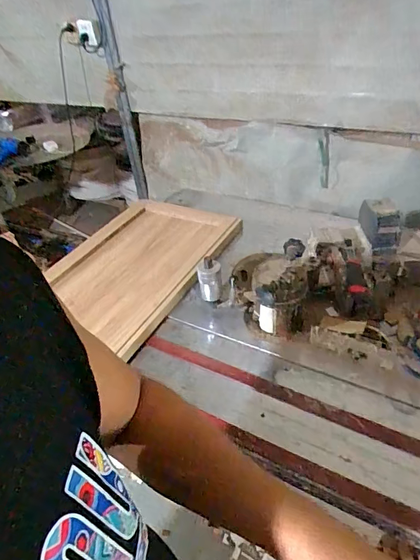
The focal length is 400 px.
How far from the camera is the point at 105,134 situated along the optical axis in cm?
236.3

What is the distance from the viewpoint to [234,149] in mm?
1591

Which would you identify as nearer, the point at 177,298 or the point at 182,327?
the point at 182,327

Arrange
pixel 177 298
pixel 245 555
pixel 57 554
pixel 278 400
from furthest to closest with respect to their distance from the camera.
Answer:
pixel 245 555, pixel 177 298, pixel 278 400, pixel 57 554

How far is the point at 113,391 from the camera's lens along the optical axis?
0.413m

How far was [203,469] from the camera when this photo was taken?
15.33 inches

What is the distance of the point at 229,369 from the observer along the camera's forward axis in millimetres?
838

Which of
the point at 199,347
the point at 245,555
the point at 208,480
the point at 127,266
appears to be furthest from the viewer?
the point at 245,555

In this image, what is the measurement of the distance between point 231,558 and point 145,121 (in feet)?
5.385

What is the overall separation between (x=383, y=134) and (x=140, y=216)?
2.846 ft

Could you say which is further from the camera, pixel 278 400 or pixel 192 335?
pixel 192 335

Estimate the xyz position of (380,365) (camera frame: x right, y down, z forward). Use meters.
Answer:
(0.346, 0.173, 0.820)

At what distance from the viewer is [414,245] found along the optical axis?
1.112 metres

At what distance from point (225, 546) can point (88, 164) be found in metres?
2.159

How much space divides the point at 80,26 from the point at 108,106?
0.941 feet

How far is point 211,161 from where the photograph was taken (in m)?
1.698

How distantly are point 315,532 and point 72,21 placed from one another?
1.644 metres

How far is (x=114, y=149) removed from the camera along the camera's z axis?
7.929 feet

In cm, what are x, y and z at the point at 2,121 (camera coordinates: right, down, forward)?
(-116.8, -88.8, 226.7)

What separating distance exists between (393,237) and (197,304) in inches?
21.59

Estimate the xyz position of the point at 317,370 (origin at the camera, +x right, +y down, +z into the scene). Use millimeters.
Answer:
(219, 185, 825)

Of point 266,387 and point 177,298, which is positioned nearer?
point 266,387

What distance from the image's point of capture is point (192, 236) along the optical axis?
1.236 metres
